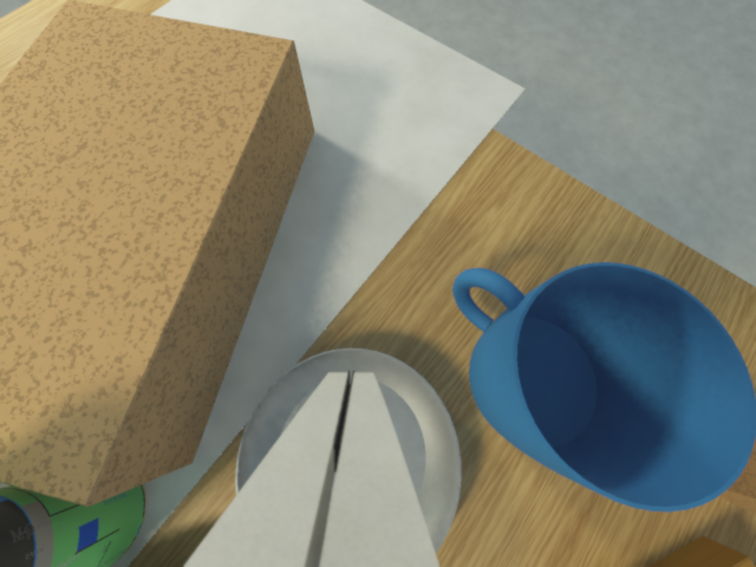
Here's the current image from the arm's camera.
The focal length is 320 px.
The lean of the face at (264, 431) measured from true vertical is 43°.
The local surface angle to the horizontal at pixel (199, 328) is 90°.
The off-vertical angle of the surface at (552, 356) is 90°.
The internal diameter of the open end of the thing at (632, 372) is 0.091 m.
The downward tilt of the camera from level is 72°.
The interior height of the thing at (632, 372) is 0.081 m.
